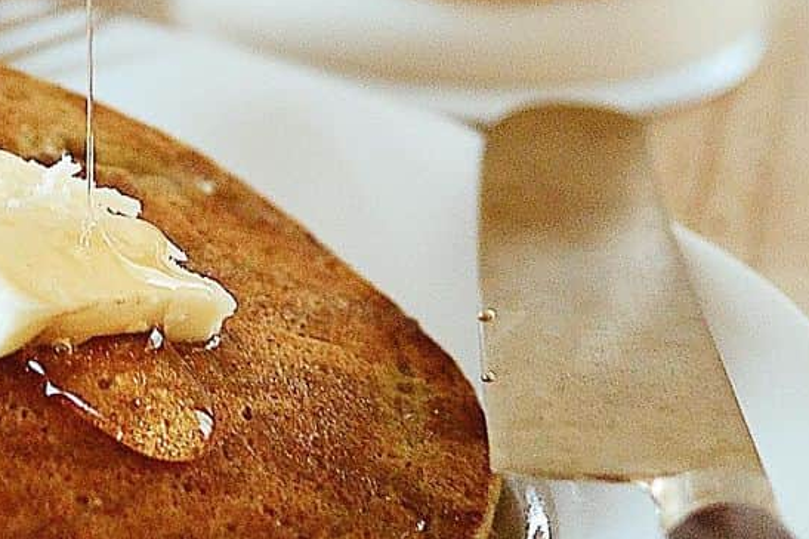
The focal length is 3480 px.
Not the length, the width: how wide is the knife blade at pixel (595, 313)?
25 mm.

